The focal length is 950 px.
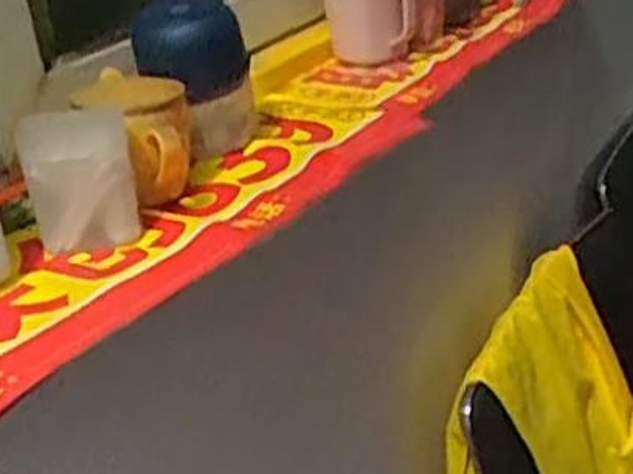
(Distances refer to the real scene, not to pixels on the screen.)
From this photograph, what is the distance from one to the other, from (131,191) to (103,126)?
44mm

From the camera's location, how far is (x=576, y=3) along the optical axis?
1.015 meters

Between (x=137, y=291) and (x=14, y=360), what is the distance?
8.3cm

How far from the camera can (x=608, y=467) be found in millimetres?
973

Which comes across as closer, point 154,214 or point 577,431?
point 154,214

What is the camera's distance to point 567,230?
1.655 meters

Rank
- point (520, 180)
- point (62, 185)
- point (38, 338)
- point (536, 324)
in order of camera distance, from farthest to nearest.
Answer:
point (520, 180) > point (536, 324) > point (62, 185) > point (38, 338)

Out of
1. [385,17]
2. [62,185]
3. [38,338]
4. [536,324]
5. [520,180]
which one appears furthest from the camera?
[520,180]

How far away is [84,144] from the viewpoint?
585 millimetres

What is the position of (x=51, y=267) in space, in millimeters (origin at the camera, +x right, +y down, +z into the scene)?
(-163, 18, 590)

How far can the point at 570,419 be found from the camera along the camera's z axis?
947 millimetres

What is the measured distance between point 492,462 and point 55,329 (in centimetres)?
47.6

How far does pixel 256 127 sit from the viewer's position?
758mm

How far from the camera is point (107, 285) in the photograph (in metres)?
0.563

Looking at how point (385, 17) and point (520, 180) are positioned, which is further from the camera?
point (520, 180)

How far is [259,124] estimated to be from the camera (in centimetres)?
76.4

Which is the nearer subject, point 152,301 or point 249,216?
point 152,301

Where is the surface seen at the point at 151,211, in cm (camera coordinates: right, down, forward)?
(-11.0, -1.7, 63.9)

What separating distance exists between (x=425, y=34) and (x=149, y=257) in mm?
433

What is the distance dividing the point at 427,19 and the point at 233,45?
26.2 centimetres

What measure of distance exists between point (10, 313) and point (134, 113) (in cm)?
15.0

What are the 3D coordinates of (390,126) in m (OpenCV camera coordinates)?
(0.057, -0.086, 0.740)

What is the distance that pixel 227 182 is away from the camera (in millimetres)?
687
